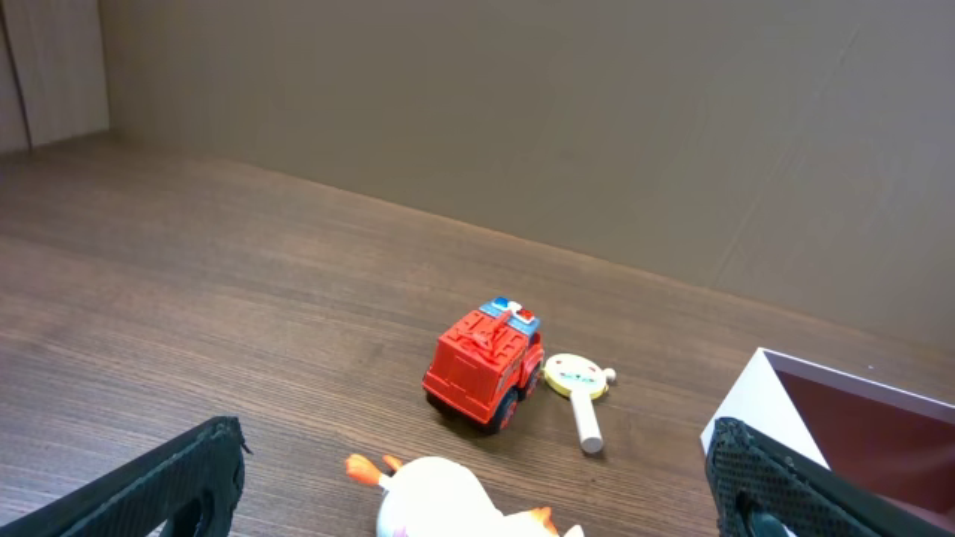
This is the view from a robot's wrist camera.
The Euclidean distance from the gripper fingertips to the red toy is 20.5 cm.
